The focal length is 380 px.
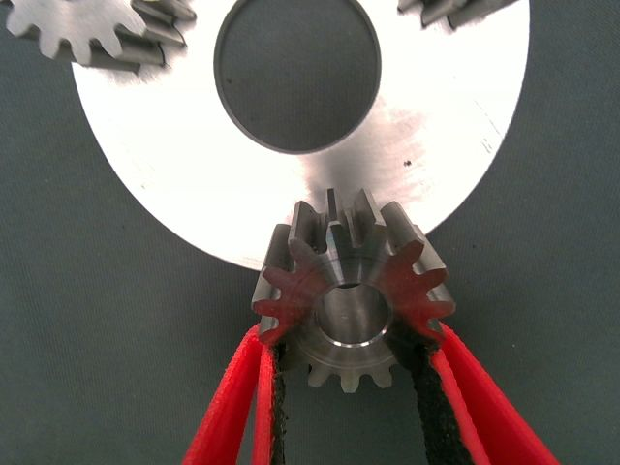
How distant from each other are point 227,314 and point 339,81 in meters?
0.10

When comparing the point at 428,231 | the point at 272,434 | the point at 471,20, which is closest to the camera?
the point at 272,434

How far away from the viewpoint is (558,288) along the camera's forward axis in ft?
0.47

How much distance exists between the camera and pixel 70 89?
0.397ft

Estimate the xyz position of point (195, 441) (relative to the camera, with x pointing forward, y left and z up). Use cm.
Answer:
(6.1, 1.9, -3.3)

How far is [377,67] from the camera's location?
0.12m

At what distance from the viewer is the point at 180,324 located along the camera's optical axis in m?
0.15

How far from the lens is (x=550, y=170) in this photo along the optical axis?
12.9 cm

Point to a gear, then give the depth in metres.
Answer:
[351,295], 0.086 metres

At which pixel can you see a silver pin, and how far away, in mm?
(351, 320), 83 mm

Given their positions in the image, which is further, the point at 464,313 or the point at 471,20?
the point at 464,313

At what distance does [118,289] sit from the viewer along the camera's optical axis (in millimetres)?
147

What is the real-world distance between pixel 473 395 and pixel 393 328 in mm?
19

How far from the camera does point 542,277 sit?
14.3 cm

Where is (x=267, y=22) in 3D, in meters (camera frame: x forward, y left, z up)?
(0.114, 0.014, 0.066)

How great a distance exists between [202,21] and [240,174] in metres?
0.05

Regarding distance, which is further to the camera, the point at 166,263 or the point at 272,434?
the point at 166,263

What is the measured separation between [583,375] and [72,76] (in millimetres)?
228

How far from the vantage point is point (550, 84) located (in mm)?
119
